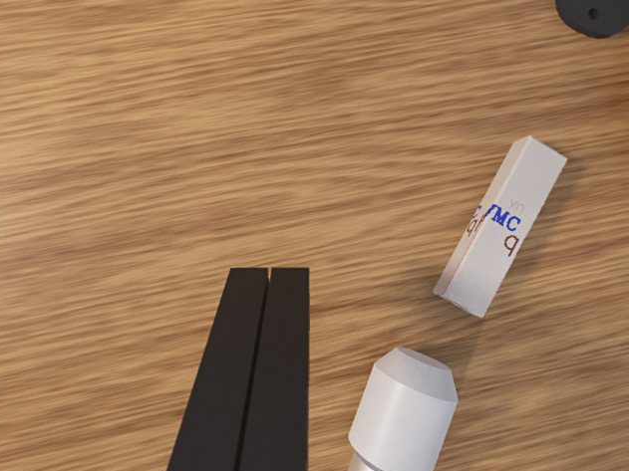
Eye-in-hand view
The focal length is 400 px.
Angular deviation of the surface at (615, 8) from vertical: 90°
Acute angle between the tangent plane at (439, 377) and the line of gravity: 55°
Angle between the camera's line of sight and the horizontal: 84°
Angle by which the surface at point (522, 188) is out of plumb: 90°
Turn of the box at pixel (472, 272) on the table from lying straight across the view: 60°
